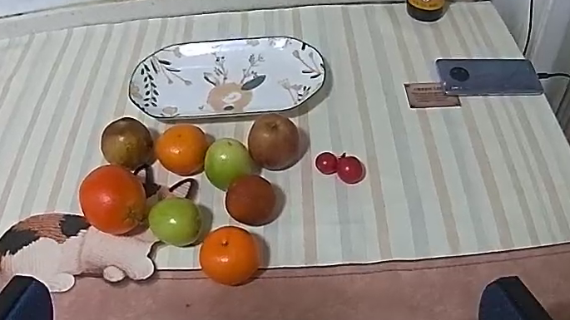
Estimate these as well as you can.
| the oval patterned plate overall length (centimetres) | 28.0 |
| measured depth of the blue phone (centimetres) | 70.0 |
| farther one between the brown card and the green apple at [174, 219] | brown card |
